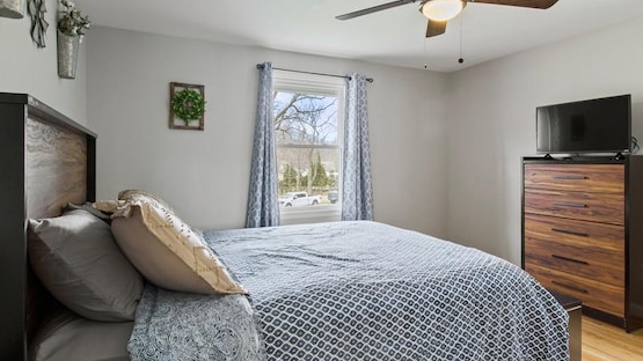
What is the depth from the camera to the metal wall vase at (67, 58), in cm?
207.8
